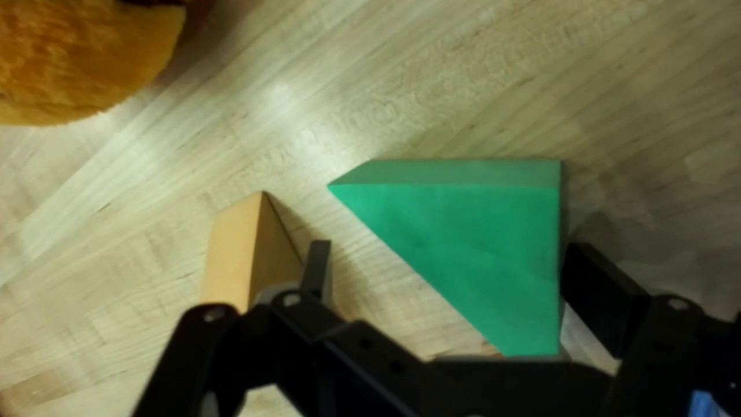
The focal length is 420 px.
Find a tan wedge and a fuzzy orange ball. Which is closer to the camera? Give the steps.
Tan wedge: at (249, 249), depth ≈ 18.3 cm
Fuzzy orange ball: at (76, 58), depth ≈ 13.8 cm
Compare the depths: 13.8 < 18.3
Closer: fuzzy orange ball
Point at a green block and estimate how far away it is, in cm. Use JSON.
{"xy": [480, 249], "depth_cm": 13.5}
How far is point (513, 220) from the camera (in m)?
0.128
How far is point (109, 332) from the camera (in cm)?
29.9
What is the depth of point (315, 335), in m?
0.096
